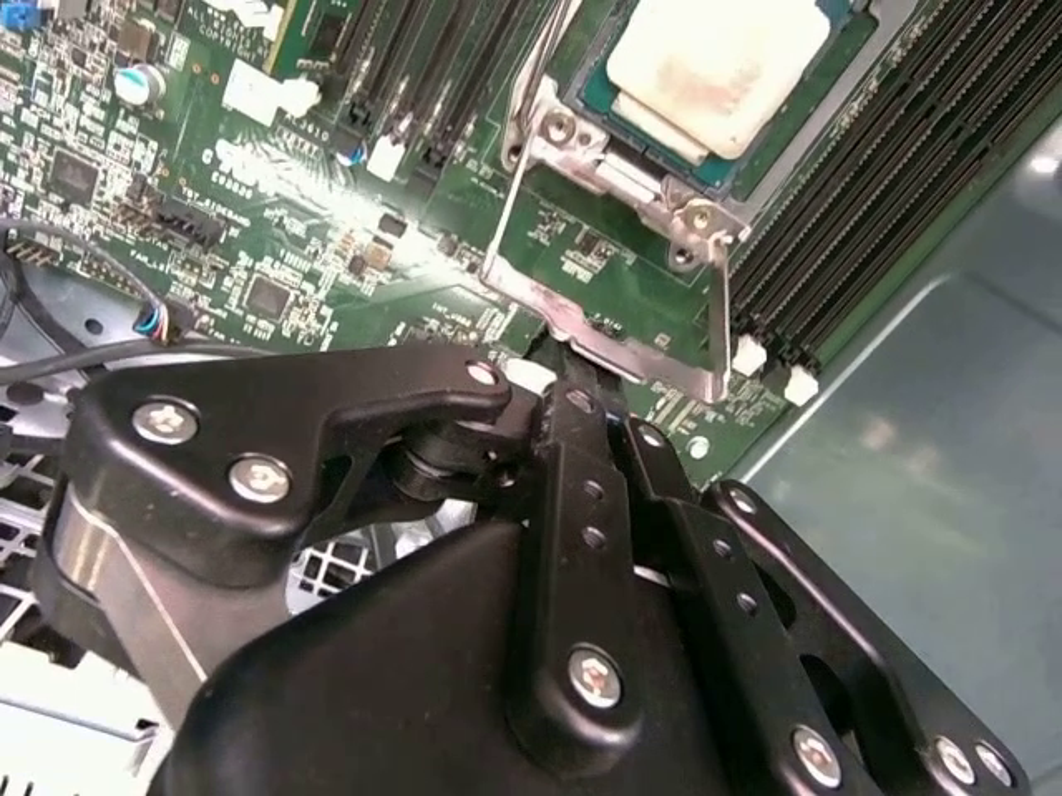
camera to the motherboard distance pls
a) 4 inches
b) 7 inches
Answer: b) 7 inches
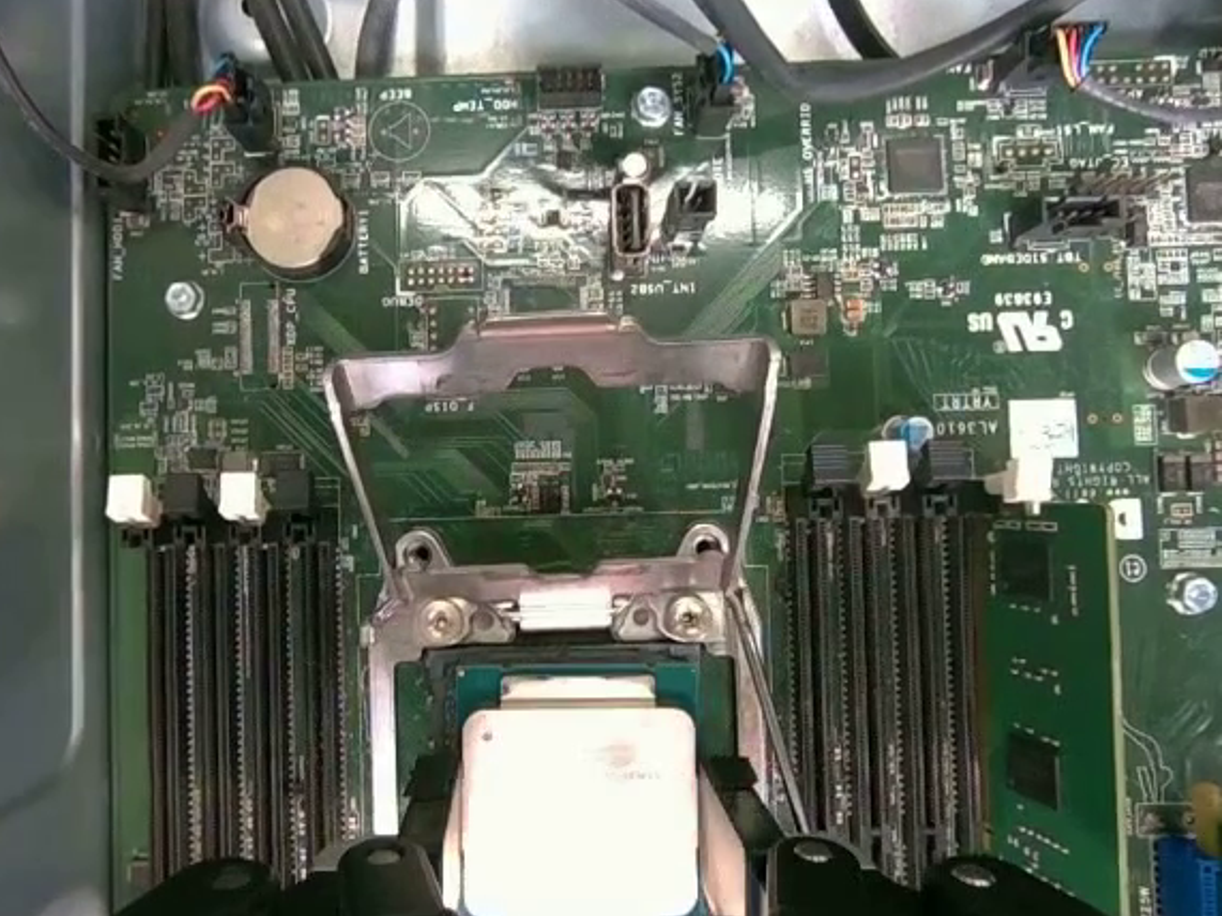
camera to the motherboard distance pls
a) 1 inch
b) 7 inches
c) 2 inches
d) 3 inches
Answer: b) 7 inches
